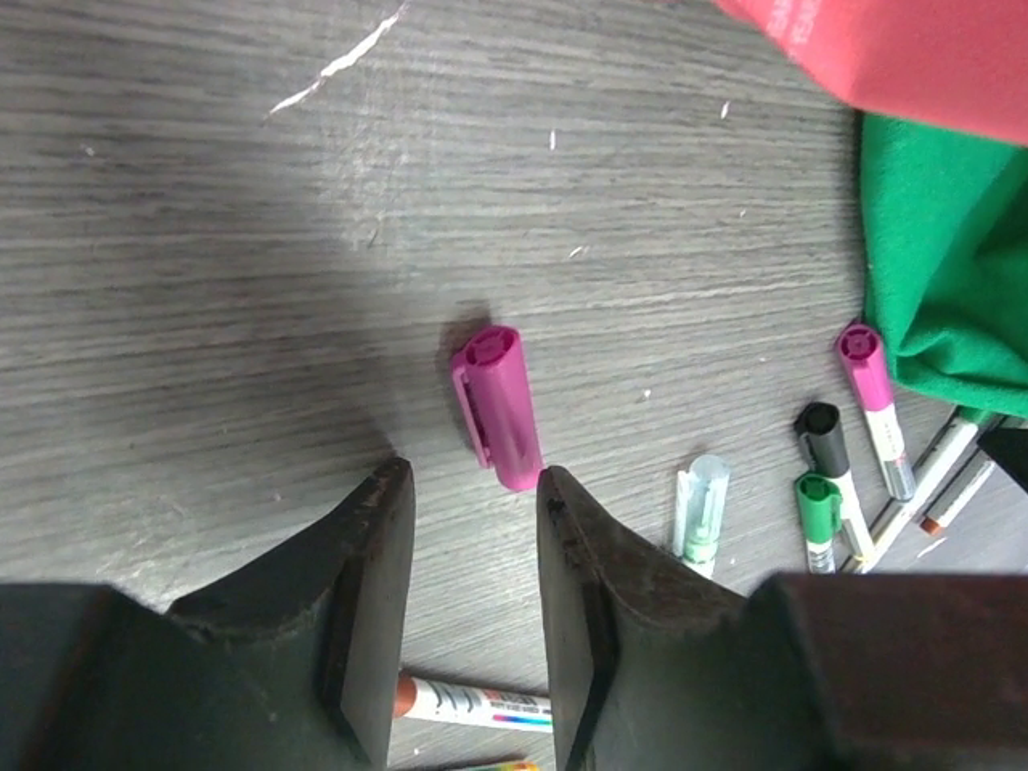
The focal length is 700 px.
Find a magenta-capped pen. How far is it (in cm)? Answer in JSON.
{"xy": [489, 373], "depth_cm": 13.3}
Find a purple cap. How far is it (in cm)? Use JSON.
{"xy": [858, 344], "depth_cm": 21.3}
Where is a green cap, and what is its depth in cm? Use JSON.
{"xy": [815, 490], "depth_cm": 25.5}
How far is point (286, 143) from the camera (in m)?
0.102
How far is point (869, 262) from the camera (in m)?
0.185
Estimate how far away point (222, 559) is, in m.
0.138
